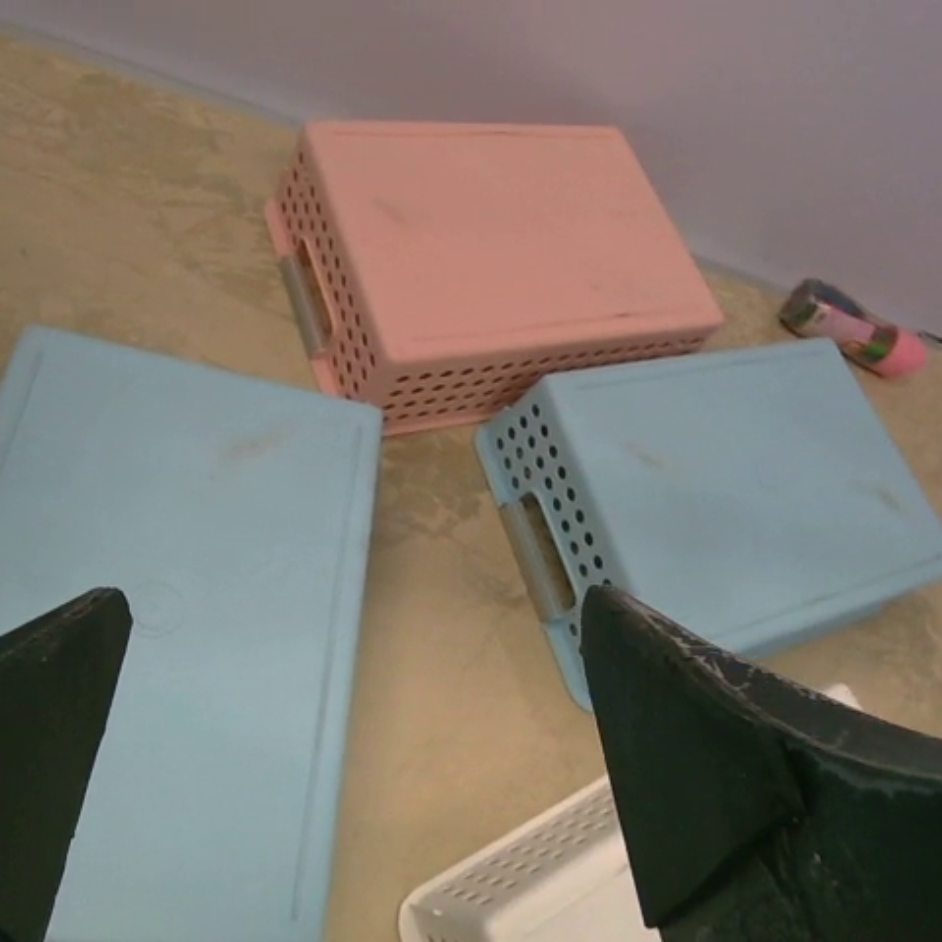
Operator: How far should the end effector advance along its axis to be level with the blue basket at x=209, y=491 (millimetres)?
Robot: 165mm
Operator: do i go right to grab the white basket at x=552, y=882?
Robot: Yes
Operator: How far is the white basket at x=552, y=882 from me, looking through this camera (millimetres)?
Robot: 344mm
Operator: The blue basket at x=209, y=491 sits on which side of the fingers, left or right?
Robot: Left
